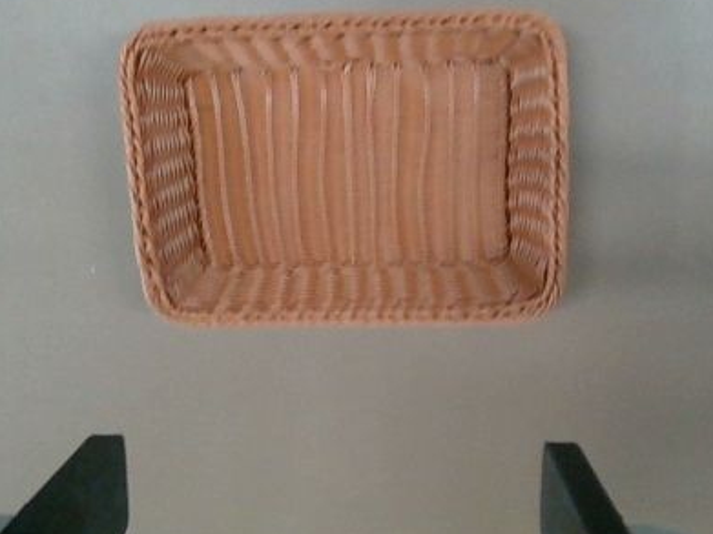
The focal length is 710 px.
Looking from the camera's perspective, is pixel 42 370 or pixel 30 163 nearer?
pixel 30 163

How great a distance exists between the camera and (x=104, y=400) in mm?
685

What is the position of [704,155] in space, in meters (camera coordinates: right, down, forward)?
(0.300, -0.095, 0.591)

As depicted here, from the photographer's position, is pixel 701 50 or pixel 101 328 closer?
pixel 701 50

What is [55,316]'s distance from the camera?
66.6 centimetres

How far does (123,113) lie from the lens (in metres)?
0.553

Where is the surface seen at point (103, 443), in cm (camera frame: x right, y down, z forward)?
(-5.1, 3.6, 14.8)

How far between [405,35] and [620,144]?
0.693ft

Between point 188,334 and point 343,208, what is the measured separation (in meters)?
0.188

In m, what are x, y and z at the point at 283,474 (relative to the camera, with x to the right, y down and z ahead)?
(-0.069, 0.198, 0.694)

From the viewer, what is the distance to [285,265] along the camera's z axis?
25.06 inches

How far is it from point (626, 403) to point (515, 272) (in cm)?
17.4

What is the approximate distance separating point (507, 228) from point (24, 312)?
0.449 meters

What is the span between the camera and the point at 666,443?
0.662 m

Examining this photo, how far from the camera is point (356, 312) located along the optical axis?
585 mm

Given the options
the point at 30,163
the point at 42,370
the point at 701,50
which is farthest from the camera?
the point at 42,370

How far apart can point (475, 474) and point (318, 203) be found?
0.298m

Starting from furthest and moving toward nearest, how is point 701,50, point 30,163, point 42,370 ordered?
point 42,370 → point 30,163 → point 701,50

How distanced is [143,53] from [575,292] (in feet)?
1.370

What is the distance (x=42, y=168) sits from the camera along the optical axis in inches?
24.78

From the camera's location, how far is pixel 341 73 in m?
0.586

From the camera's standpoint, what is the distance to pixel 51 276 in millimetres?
656

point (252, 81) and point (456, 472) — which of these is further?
point (456, 472)
